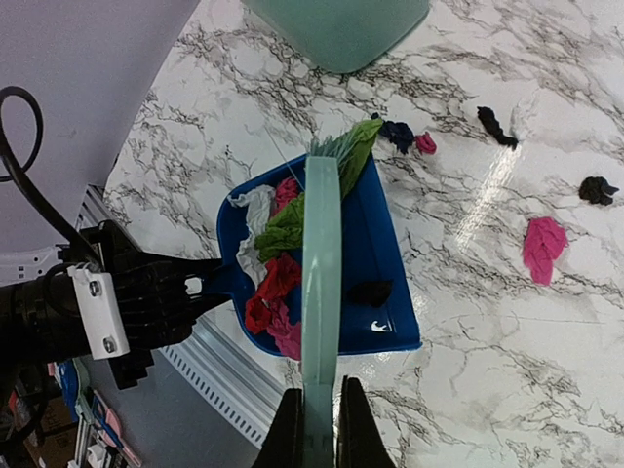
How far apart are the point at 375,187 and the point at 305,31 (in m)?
0.202

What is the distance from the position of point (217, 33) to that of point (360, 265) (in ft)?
1.592

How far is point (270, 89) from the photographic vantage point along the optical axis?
43.3 cm

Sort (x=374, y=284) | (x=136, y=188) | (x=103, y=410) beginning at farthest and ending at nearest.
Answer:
(x=103, y=410) > (x=136, y=188) > (x=374, y=284)

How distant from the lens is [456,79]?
13.08 inches

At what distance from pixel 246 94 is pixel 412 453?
530 mm

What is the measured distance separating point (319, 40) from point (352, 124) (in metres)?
0.112

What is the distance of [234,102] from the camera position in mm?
458

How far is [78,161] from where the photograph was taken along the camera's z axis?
1.882ft

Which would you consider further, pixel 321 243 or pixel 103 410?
pixel 103 410

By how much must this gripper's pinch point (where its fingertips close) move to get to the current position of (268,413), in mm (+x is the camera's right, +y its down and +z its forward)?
(-50, 203, 328)

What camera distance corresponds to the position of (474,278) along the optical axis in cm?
32.2

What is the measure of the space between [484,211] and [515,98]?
5.31 inches

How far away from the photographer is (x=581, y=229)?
0.272m

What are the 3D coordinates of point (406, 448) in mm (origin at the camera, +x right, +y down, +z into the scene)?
(125, 265, 340)

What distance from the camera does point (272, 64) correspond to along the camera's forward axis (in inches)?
17.09

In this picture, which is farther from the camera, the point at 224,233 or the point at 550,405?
the point at 550,405

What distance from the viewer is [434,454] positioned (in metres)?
0.324

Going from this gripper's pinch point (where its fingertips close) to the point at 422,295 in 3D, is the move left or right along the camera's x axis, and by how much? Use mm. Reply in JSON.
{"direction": "right", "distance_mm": 128}

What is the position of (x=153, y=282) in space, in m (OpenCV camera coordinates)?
(-0.060, 0.020, 0.124)

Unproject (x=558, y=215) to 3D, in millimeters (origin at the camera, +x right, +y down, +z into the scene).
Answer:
(268, -16, 285)

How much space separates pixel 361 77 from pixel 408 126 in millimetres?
91

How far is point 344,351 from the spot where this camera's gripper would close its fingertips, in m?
0.104

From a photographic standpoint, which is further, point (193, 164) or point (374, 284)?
point (193, 164)

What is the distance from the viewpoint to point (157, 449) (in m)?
0.524

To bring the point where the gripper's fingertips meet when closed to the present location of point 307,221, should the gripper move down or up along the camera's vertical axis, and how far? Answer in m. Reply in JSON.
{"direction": "up", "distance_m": 0.054}

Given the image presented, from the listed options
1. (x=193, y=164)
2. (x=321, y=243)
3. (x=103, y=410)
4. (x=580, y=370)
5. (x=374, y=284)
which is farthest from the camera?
(x=103, y=410)
